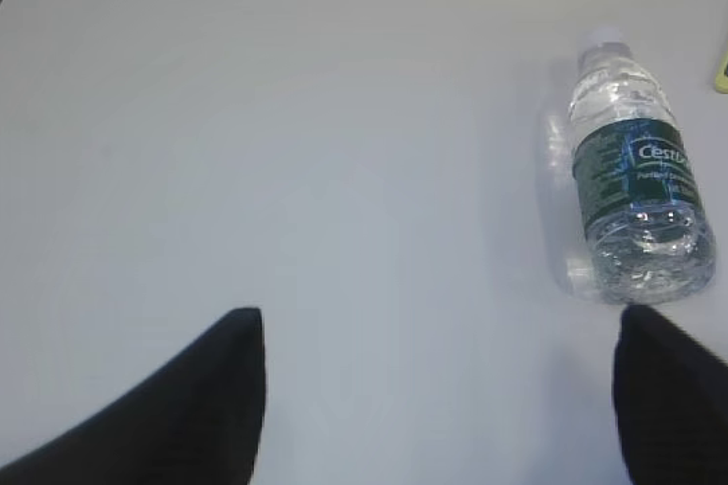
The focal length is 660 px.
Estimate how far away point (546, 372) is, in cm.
33.9
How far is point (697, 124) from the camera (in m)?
0.428
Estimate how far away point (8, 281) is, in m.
0.392
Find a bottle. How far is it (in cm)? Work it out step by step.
Location: (648, 234)
Edges: (576, 183), (684, 149)
Size in pixels = sqrt((684 - 576)^2 + (183 - 149)^2) = 113 px
Real size: about 5.8 cm
Depth = focal length * real size / size in pixels = 660 * 5.8 / 113 = 33.9 cm
